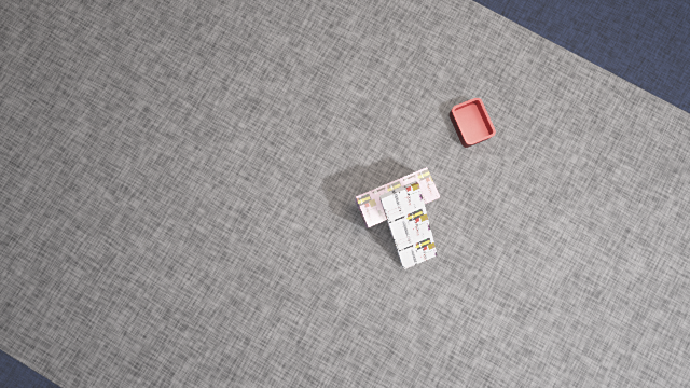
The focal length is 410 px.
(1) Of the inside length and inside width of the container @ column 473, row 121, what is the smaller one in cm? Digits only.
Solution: 5.1
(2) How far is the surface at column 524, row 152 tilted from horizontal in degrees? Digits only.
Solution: 0
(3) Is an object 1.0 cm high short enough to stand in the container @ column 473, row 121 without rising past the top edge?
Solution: yep
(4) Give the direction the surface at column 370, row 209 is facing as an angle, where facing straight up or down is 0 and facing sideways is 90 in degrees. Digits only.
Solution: 0
